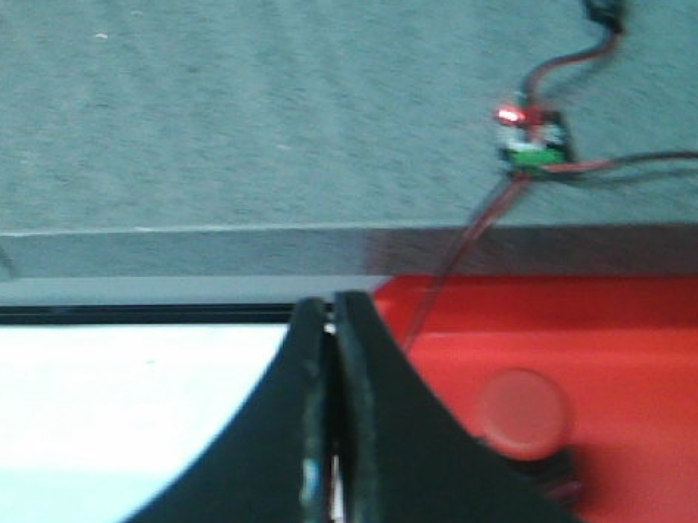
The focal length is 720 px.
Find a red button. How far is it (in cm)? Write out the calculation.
Position in the image: (523, 407)
Opposite edges: (524, 369), (524, 460)
Apparent size = 460 − 369 = 91 px
True size ≈ 3.6 cm
Depth = focal length × true size / apparent size = 720 × 3.6 / 91 = 28.5 cm
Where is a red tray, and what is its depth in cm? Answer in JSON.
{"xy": [676, 370], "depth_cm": 36.9}
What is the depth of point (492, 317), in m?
0.40
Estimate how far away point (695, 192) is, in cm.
33.5
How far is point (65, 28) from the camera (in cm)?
56.9
